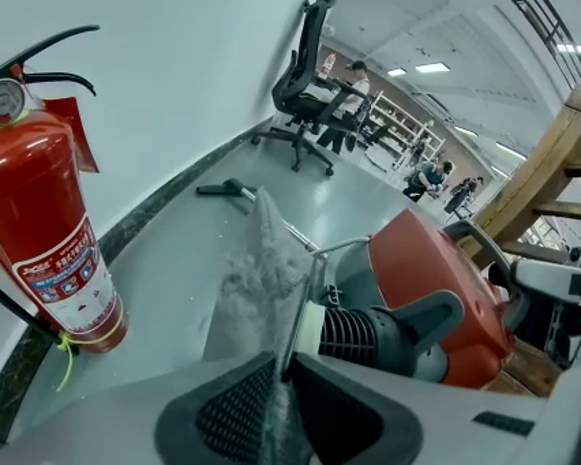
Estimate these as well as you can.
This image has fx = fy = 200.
Input: What's the depth of the point at (261, 147) in this frame (cm)?
Output: 148.5 cm
Input: So which is further, the point at (351, 227) or the point at (216, 158)?
Output: the point at (351, 227)
Input: Tell me the distance from the camera to the office chair seen at (303, 77). I need it in cm.
Output: 111.5 cm
Input: Would the point at (307, 372) be farther from the viewpoint than the point at (146, 231)? (Y/N)
Output: N
Input: The point at (205, 97) nearer to the lens than the point at (349, 300)? (Y/N)
Output: N
Input: I need the actual distance from the point at (307, 372) to the office chair seen at (303, 77), not the on-screen one. I need it in cm.
Output: 144.7 cm
